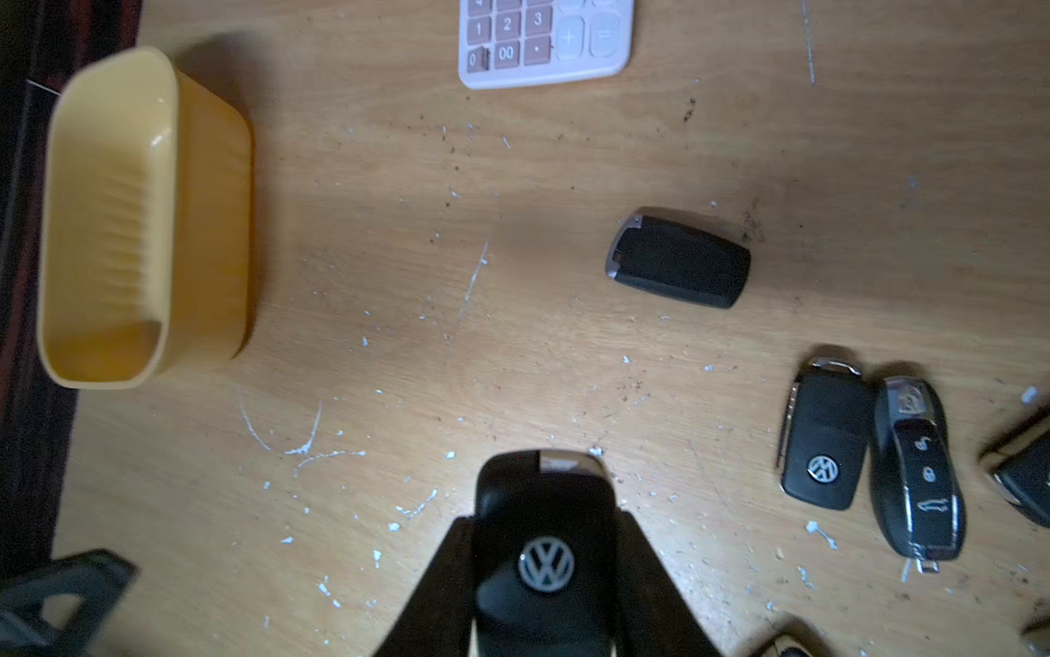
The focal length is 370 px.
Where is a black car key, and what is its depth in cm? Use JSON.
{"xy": [546, 560], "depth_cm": 7.4}
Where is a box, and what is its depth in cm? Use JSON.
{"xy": [209, 228], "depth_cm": 28.3}
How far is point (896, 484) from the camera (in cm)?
17.2
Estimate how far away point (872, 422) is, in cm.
17.9
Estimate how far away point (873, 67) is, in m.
0.20
